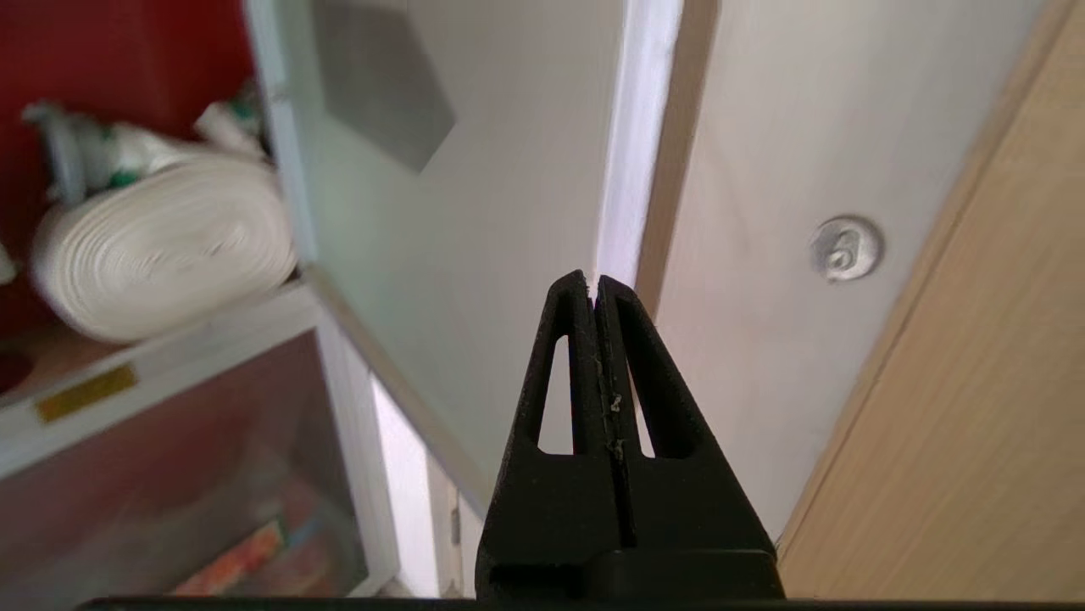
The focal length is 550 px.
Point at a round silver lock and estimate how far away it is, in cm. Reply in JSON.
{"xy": [845, 243], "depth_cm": 41.6}
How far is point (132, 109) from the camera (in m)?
0.69
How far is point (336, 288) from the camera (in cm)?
71.4
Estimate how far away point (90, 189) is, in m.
0.60
